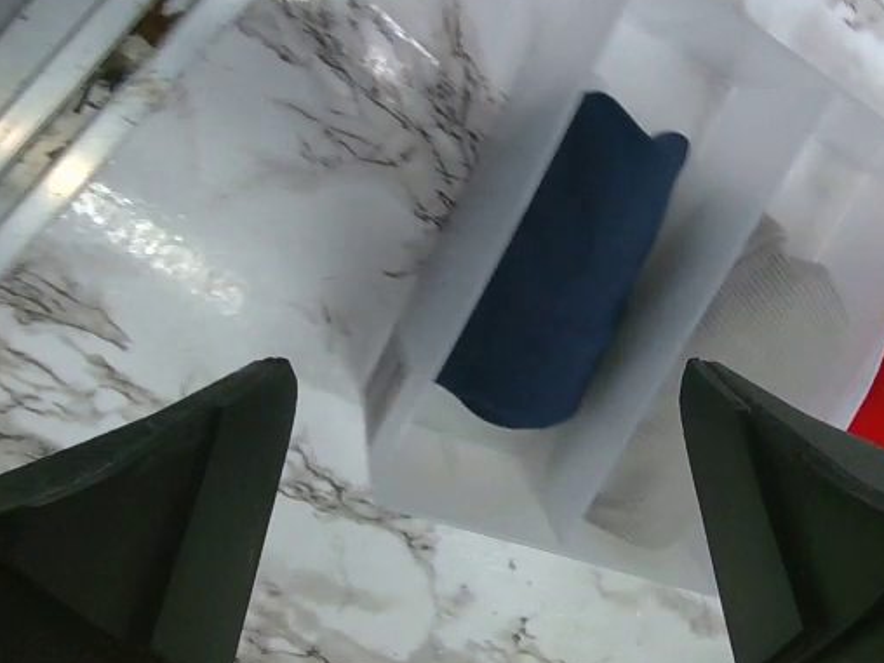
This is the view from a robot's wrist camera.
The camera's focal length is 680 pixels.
Would the part of the garment near [776, 317] survive a crop that discards the left half of the image? Yes.
Turning the photo upside down by spinning it 180 degrees, on which side would the garment near [776, 317] appear, left or right? Left.
